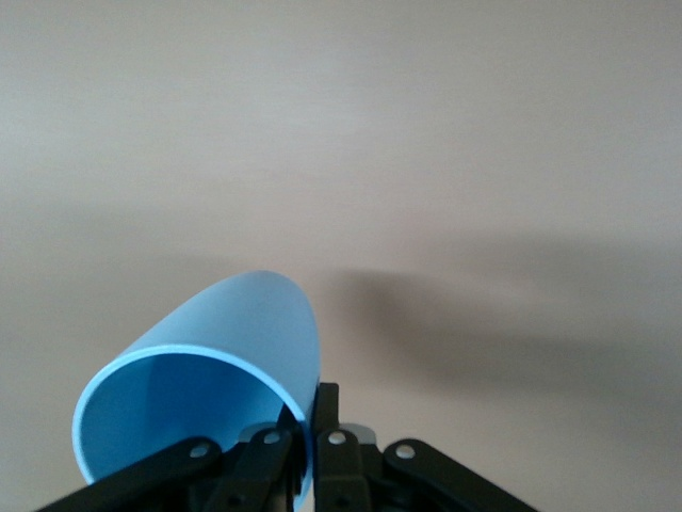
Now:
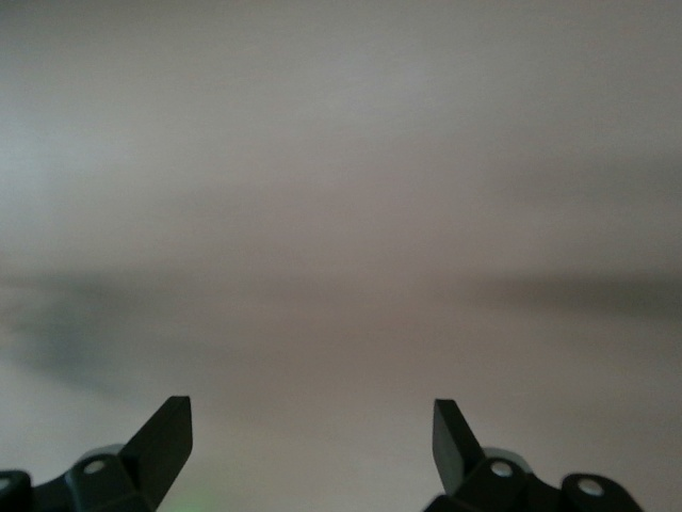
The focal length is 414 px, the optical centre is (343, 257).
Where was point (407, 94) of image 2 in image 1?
[325, 77]
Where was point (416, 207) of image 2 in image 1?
[322, 207]
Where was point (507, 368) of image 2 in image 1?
[407, 401]
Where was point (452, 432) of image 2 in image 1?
on the gripper
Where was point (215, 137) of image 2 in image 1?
[93, 97]
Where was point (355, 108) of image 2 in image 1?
[265, 85]
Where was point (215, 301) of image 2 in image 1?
[69, 301]
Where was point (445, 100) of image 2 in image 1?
[366, 90]
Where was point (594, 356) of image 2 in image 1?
[497, 391]
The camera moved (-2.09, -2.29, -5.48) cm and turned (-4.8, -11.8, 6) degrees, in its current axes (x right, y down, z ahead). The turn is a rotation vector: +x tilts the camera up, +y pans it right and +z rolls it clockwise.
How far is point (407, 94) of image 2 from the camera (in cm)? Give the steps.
Same point in image 1: (325, 77)
Lens distortion: small
Corrected for the turn = (325, 77) rotated by (4.8, 11.8, -6) degrees = (390, 31)
Disparity in y = 31 - 94 = -63 px
Pixels from centre = 31 - 257 = -226 px
Depth = (focal length * move down - pixels from centre * move ahead) / disparity = (414 * (-2.29) - (-226) * (-5.48)) / (-63) = (-948.06 - 1238.48) / (-63) = -2186.54 / (-63) = 34.7 cm
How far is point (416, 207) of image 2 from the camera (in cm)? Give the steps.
Same point in image 1: (322, 207)
Lens distortion: small
Corrected for the turn = (322, 207) rotated by (4.8, 11.8, -6) degrees = (401, 169)
Disparity in y = 169 - 207 = -38 px
Pixels from centre = 169 - 257 = -88 px
Depth = (focal length * move down - pixels from centre * move ahead) / disparity = (414 * (-2.29) - (-88) * (-5.48)) / (-38) = (-948.06 - 482.24) / (-38) = -1430.3 / (-38) = 37.6 cm
